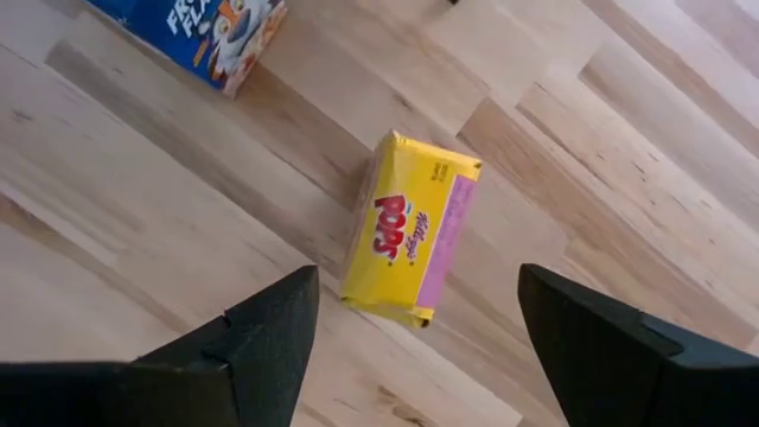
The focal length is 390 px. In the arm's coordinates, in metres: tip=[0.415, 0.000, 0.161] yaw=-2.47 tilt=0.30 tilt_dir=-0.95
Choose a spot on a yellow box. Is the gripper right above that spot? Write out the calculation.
Yellow box: at (408, 228)
Where the gripper would land: (412, 256)
Error right in the picture ≈ -0.002 m
Error up in the picture ≈ 0.010 m
Picture right, in the arm's axes = (cos(yaw), sin(yaw)) = (cos(-2.47), sin(-2.47)) = (-0.783, -0.622)
Picture up, in the arm's axes = (-sin(yaw), cos(yaw)) = (0.622, -0.783)
Move = error right × picture right + error up × picture up = -0.002 × (-0.783, -0.622) + 0.010 × (0.622, -0.783) = (0.008, -0.007) m
Goal = tip + move = (0.415, 0.000) + (0.008, -0.007) = (0.423, -0.007) m
Distance to move = √(0.008² + (-0.007)²) = 0.011 m
Lined up (within 0.02 m)? 0.011 < 0.02, so yes
